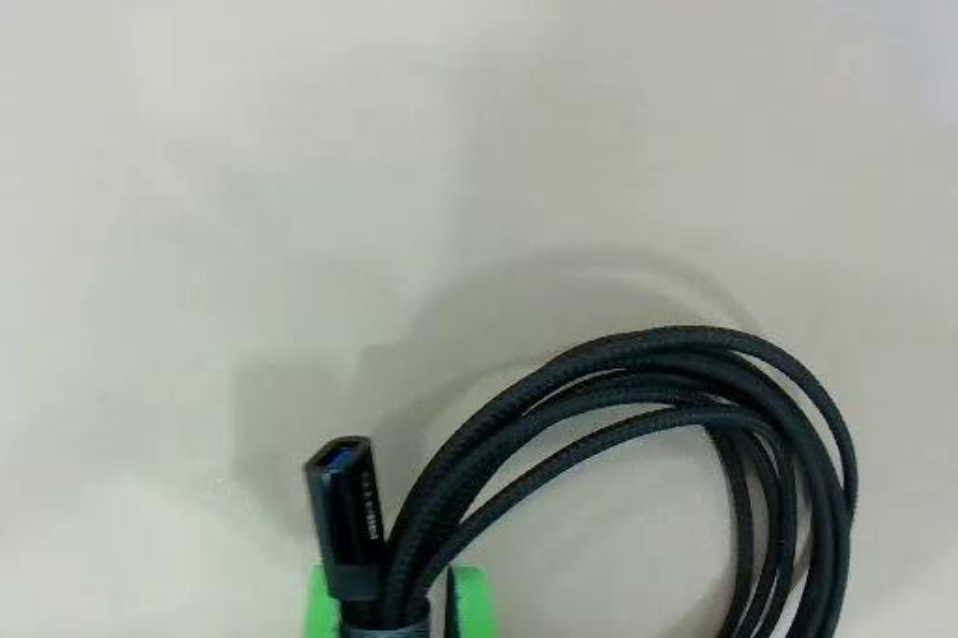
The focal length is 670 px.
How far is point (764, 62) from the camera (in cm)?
12.2
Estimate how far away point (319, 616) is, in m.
0.123
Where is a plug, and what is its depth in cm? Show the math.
Location: (343, 496)
Opposite edges: (317, 535), (382, 526)
Size in pixels = √((382 - 317)² + (535 - 526)²) = 66 px
Real size ≈ 1.2 cm
Distance = focal length · real size / size in pixels = 670 · 1.2 / 66 = 12.2 cm
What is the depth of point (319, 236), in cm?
14.1
